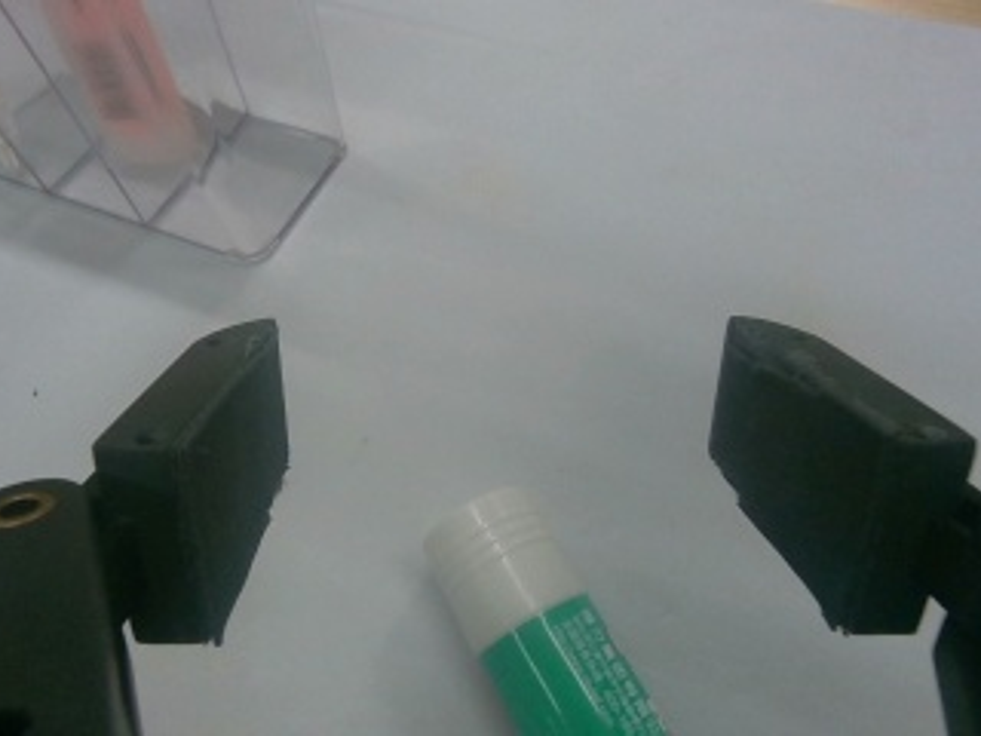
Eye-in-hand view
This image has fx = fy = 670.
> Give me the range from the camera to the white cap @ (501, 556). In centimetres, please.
13.2cm
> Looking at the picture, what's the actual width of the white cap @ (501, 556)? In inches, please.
1.0in
